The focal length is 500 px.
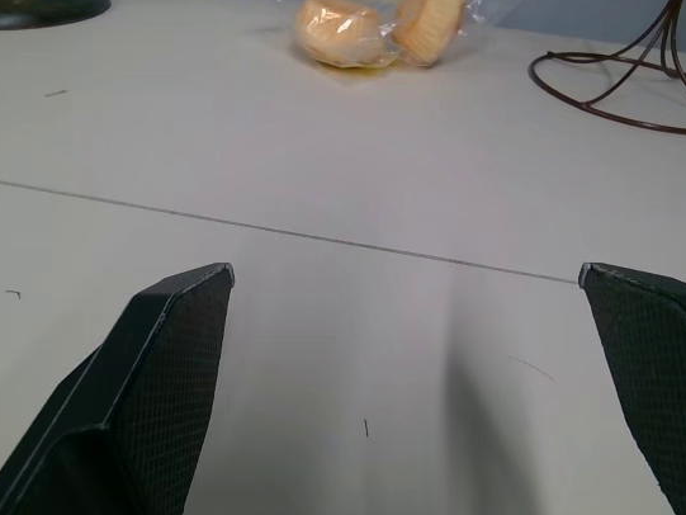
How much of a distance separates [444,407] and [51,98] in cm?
28.4

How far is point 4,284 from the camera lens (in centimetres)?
16.9

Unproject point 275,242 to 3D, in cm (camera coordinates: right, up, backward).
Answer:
(-2.7, 0.6, -20.4)

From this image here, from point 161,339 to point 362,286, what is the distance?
126 mm

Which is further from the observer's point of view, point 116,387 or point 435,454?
point 435,454

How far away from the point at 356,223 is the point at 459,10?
0.233 m

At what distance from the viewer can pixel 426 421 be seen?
0.481 feet

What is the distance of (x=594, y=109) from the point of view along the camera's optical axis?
0.359 m

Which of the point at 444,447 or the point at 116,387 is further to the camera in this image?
the point at 444,447

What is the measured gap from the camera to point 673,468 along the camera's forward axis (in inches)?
2.95

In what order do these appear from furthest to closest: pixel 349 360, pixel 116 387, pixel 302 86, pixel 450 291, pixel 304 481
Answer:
pixel 302 86 > pixel 450 291 > pixel 349 360 > pixel 304 481 > pixel 116 387

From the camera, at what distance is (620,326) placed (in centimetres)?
9.0

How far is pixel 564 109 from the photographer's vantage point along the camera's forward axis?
361 millimetres

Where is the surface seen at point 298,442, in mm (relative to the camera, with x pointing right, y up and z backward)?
(-12, -50, -136)

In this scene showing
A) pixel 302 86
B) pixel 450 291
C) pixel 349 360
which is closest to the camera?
pixel 349 360

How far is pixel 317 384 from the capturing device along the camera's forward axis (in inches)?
5.99

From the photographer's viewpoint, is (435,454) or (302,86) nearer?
(435,454)

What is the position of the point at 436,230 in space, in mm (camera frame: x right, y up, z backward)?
(42, 12, -224)

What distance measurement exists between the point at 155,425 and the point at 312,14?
335 mm

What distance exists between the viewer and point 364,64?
0.366 meters

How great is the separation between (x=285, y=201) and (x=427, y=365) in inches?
4.08

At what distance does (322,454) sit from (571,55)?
0.442 metres

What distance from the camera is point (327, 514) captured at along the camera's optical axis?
12.3cm
